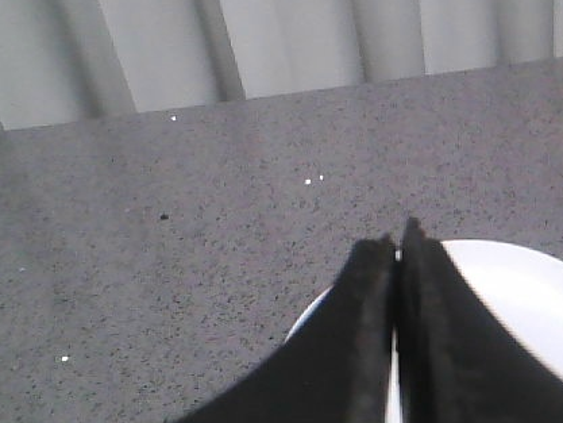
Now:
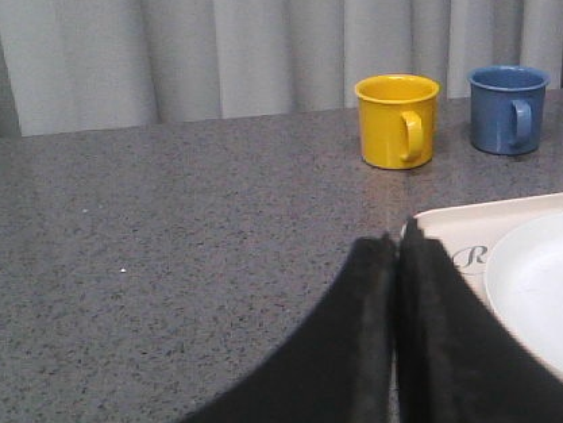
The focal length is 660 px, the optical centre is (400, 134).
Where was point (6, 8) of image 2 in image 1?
out of view
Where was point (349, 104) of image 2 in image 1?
[559, 54]
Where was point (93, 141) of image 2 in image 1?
[307, 103]
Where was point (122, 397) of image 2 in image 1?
hidden
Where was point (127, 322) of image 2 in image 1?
hidden
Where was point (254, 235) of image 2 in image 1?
[471, 216]
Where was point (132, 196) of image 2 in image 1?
[348, 166]
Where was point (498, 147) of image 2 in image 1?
out of view
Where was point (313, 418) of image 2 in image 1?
on the gripper
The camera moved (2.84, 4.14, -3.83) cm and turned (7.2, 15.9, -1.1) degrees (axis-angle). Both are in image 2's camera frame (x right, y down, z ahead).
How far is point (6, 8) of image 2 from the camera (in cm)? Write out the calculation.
In image 1: out of view, so can't triangulate
Depth by eye ≈ 64.5 cm
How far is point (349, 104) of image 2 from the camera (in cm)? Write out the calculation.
In image 1: (559, 54)
Lens distortion: small
Without the rotation = (559, 54) rotated by (-7.2, -15.9, 1.1) degrees = (373, 140)
Shift in y = 140 − 104 = 36 px
Pixels from centre = 140 − 134 = 6 px
Depth = (focal length × move down − pixels from centre × move ahead) / shift = (660 × 4.14 − 6 × (-3.83)) / 36 = (2732.4 − (-22.98)) / 36 = 2755.38 / 36 = 76.5 cm
